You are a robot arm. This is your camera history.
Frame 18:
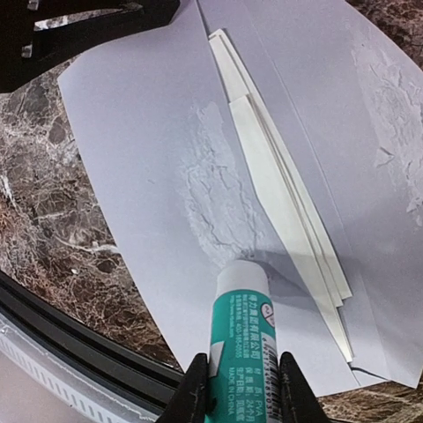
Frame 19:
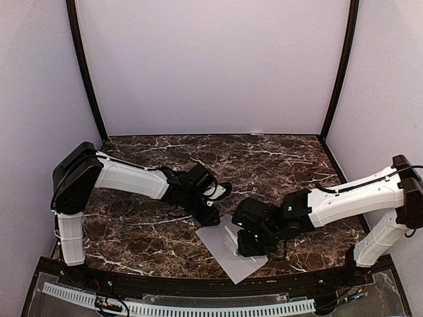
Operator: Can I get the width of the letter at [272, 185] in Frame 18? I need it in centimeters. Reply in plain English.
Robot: Probably around 1.9cm.
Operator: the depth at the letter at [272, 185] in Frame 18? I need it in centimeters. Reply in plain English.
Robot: It's roughly 12.1cm from the lens.
